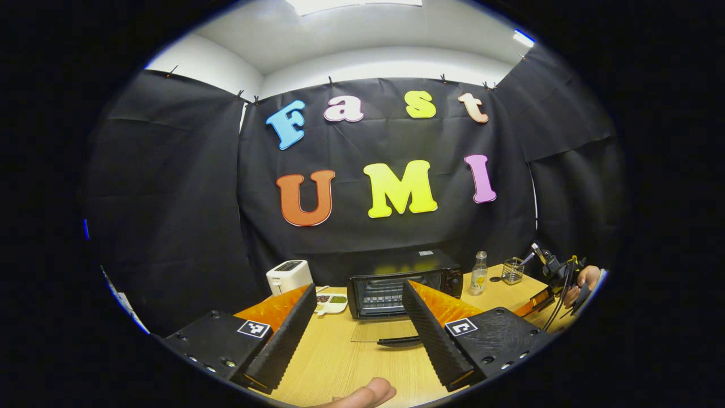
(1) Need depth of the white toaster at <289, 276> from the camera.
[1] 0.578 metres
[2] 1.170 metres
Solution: [1] 0.578 metres
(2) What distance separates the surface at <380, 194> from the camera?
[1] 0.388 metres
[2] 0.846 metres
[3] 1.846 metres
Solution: [2] 0.846 metres
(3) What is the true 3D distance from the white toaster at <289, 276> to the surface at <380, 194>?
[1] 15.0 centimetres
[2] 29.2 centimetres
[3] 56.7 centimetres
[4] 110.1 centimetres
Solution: [3] 56.7 centimetres
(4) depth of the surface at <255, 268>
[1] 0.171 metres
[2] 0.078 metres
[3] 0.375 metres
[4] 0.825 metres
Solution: [4] 0.825 metres
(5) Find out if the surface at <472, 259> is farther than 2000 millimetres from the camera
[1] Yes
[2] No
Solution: [2] No
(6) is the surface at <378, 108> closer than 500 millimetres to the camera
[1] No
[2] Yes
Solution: [1] No
